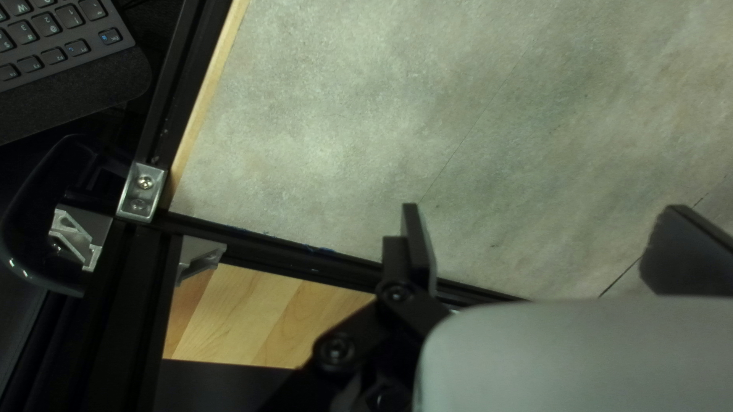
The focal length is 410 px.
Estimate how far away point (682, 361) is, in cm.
6.8
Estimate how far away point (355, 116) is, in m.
0.267
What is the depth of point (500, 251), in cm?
39.1
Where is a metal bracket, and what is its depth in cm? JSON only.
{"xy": [146, 176], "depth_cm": 24.8}
